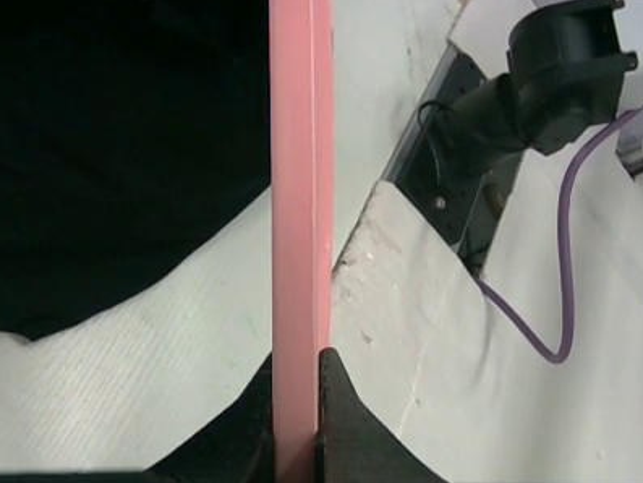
**What's the distance from my viewpoint to the pink bar near [298, 214]?
[A] 0.093m
[B] 0.359m
[C] 0.182m
[D] 0.707m**
A

**Is it more than 0.2m from the camera to the spot at pixel [115, 200]?
[A] Yes
[B] No**
A

**The spot at pixel [420, 326] is how far from the camera?
[A] 0.790m
[B] 2.497m
[C] 0.444m
[D] 1.404m**
C

**The spot at pixel [622, 381] closer than the spot at pixel [122, 232]?
[A] Yes
[B] No**
B

**depth from camera for the spot at pixel [506, 440]
[A] 0.104m
[B] 0.472m
[C] 0.222m**
B

**What's the depth of the spot at pixel [551, 18] in this frame?
[A] 0.439m
[B] 0.673m
[C] 1.584m
[D] 1.033m**
A

**What's the distance to the spot at pixel [467, 192] from the camera position?
[A] 0.279m
[B] 0.535m**
B

**Tell me the distance between the spot at pixel [115, 200] and the pink bar near [298, 214].
[A] 0.149m
[B] 0.423m
[C] 0.251m**
C

